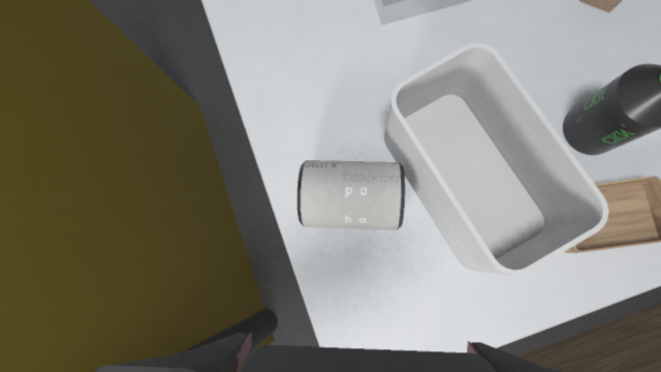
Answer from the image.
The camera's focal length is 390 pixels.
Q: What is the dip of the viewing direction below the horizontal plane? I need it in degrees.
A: 79
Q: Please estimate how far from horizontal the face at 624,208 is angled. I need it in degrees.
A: 0
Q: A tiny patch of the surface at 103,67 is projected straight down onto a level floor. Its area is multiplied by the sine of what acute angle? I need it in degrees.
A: 0
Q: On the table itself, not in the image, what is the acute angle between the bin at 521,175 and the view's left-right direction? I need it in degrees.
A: 60
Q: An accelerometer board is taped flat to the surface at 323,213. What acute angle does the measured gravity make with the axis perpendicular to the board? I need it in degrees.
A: 42
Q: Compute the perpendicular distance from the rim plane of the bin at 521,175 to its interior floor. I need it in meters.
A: 0.109
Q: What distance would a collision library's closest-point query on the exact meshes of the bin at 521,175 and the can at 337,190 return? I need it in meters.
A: 0.005
